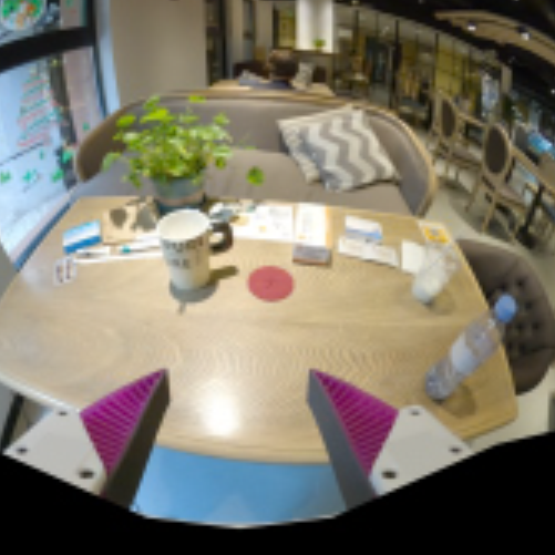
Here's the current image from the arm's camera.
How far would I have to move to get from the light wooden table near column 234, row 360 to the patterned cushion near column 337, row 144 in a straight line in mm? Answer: 1172 millimetres
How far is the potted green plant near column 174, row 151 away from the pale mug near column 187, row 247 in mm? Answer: 264 millimetres
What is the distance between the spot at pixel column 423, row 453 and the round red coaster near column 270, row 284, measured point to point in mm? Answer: 497 millimetres
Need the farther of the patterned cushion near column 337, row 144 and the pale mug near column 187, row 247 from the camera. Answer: The patterned cushion
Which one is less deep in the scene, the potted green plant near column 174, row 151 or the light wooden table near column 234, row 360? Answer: The light wooden table
